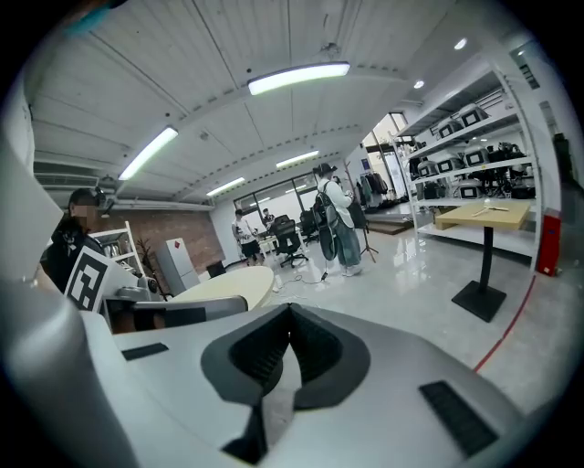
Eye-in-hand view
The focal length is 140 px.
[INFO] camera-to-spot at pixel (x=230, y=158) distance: 2.86 meters.
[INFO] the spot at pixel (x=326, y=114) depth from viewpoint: 2.27 meters.
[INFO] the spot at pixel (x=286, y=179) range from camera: 4.74 meters.
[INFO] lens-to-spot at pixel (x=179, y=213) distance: 3.50 meters.
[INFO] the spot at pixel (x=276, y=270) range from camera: 3.16 meters.
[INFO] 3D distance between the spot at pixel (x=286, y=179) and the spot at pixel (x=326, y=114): 2.68 meters.
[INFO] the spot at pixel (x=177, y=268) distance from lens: 2.47 meters.
